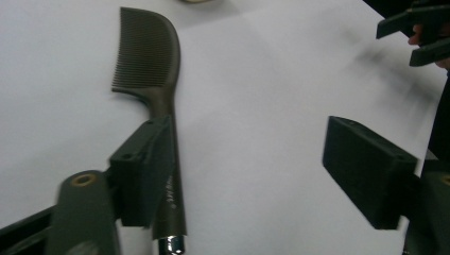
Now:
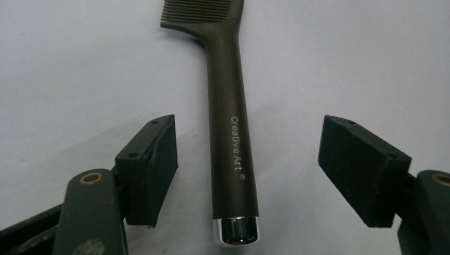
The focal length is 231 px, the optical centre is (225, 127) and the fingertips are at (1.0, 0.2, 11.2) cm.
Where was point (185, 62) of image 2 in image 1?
[131, 118]
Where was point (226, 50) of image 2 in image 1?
[164, 108]
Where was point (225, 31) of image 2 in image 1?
[164, 93]
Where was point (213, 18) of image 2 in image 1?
[154, 83]
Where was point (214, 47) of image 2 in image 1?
[155, 106]
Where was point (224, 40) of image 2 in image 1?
[163, 101]
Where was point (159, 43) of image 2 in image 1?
[110, 103]
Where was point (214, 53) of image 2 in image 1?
[155, 111]
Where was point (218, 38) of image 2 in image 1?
[158, 99]
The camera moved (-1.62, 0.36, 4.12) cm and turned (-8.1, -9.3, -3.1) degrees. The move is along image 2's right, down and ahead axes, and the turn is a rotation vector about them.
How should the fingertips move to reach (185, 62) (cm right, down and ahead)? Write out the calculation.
Same point in image 1: (131, 118)
Lens distortion: small
With the camera's turn undone = (131, 118) rotated by (8.1, 9.3, 3.1) degrees = (173, 82)
Disparity in y = 82 - 62 = 20 px
Pixels from centre = 82 - 127 = -45 px
Depth = (focal length * move down - pixels from centre * move ahead) / disparity = (231 * 0.36 - (-45) * 4.12) / 20 = (83.16 - (-185.4)) / 20 = 268.56 / 20 = 13.4 cm
Right of the camera = (x - centre x) * depth / focal length = (185 - 225) * 13.4 / 231 = -2.3 cm
Down from the camera = (y - centre y) * depth / focal length = (62 - 127) * 13.4 / 231 = -3.8 cm
Offset = (right, down, depth) - fingertips = (-2.3, -3.8, 13.4) - (1.0, 0.2, 11.2) = (-3.3, -4.0, 2.2) cm
Is that point where the fingertips would close? no
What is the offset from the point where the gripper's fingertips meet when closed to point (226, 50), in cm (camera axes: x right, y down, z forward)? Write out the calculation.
Same point in image 1: (164, 108)
Lens distortion: small
With the camera's turn undone = (164, 108) rotated by (8.1, 9.3, 3.1) degrees = (204, 73)
Disparity in y = 73 - 50 = 23 px
Pixels from centre = 73 - 127 = -54 px
Depth = (focal length * move down - pixels from centre * move ahead) / disparity = (231 * 0.36 - (-54) * 4.12) / 23 = (83.16 - (-222.48)) / 23 = 305.64 / 23 = 13.3 cm
Right of the camera = (x - centre x) * depth / focal length = (226 - 225) * 13.3 / 231 = 0.1 cm
Down from the camera = (y - centre y) * depth / focal length = (50 - 127) * 13.3 / 231 = -4.4 cm
Offset = (right, down, depth) - fingertips = (0.1, -4.4, 13.3) - (1.0, 0.2, 11.2) = (-0.9, -4.6, 2.1) cm
Is that point where the fingertips would close? no
